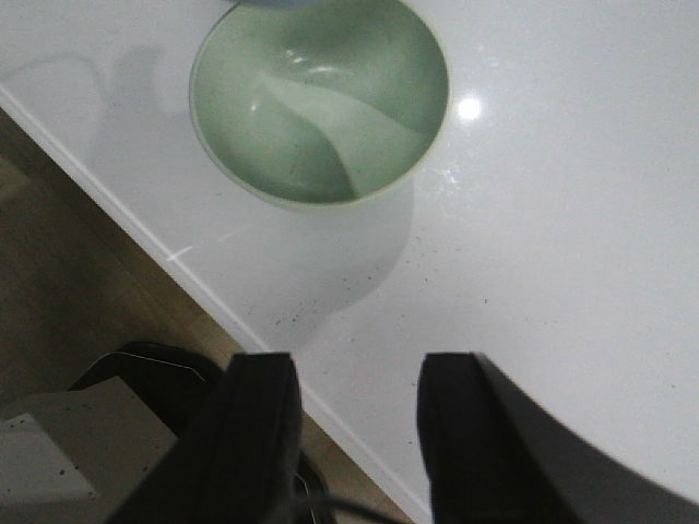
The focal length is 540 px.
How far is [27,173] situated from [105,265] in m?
0.312

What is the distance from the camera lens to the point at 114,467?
2.289 ft

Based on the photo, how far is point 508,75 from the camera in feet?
1.135

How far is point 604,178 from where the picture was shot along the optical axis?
12.76 inches

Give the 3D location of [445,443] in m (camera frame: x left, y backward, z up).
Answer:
(-0.016, -0.086, -0.031)

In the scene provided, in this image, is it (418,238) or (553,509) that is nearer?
(553,509)

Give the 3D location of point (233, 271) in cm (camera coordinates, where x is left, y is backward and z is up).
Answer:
(6.6, -31.2, -1.3)

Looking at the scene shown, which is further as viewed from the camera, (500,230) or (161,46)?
(161,46)

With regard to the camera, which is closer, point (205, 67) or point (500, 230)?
point (205, 67)

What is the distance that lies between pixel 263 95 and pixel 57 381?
3.487ft

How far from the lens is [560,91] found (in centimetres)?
34.2

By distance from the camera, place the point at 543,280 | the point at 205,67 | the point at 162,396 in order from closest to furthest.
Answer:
the point at 205,67 < the point at 543,280 < the point at 162,396

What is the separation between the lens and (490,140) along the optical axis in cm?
33.3

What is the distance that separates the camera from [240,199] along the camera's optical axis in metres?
0.325

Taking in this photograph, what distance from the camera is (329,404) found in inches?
11.41

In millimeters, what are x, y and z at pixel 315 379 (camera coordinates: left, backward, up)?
(17, -294, -71)

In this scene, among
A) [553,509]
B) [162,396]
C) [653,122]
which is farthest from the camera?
[162,396]

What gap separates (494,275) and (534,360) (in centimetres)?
5.1

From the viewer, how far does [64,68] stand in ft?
1.159

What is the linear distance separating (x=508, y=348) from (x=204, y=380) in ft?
2.700

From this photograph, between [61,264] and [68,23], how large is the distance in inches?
38.42

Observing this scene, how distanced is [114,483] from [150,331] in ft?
1.708

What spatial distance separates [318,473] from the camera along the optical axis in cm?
103.5
